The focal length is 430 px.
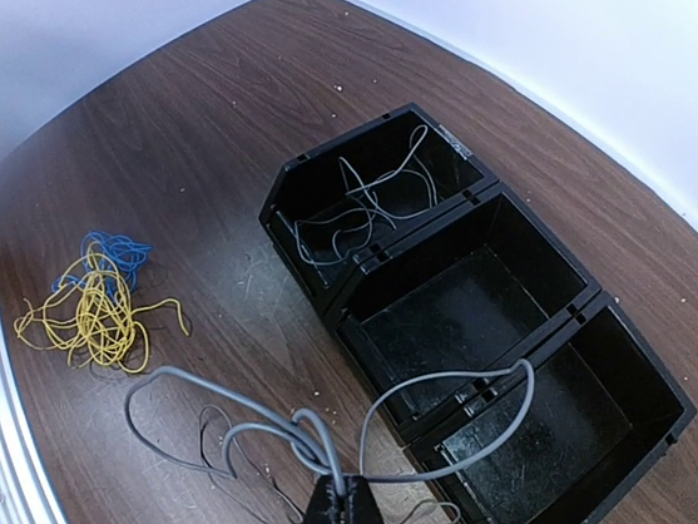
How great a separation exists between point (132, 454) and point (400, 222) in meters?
0.335

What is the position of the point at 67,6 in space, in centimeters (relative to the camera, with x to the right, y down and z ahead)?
(-46.8, -43.3, 51.4)

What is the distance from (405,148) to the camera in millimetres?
408

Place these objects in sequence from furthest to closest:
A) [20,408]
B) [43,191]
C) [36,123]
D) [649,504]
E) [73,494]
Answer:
[36,123], [43,191], [20,408], [73,494], [649,504]

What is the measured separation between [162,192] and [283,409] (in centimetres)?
29.3

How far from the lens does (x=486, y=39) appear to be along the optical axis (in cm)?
51.9

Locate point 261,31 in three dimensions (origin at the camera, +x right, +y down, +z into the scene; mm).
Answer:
(-142, -381, 624)

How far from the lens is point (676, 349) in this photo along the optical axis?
1.051ft

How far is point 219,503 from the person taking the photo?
0.971 feet

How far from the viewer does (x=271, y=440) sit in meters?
0.321

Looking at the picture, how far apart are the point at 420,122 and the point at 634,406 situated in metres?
0.312

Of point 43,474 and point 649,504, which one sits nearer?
point 649,504

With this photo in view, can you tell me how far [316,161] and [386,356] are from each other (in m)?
0.178

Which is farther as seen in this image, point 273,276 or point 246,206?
point 246,206

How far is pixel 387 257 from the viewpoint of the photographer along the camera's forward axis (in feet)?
1.001

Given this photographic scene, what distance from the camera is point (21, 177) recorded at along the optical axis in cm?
52.0

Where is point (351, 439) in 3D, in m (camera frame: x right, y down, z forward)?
(0.003, 0.140, 0.318)

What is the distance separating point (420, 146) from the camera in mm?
396

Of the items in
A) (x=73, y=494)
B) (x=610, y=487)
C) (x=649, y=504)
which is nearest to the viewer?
(x=610, y=487)

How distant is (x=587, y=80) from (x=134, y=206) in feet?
1.859

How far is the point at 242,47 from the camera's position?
60.4cm

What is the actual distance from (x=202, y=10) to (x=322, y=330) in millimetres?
687

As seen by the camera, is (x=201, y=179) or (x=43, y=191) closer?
(x=201, y=179)
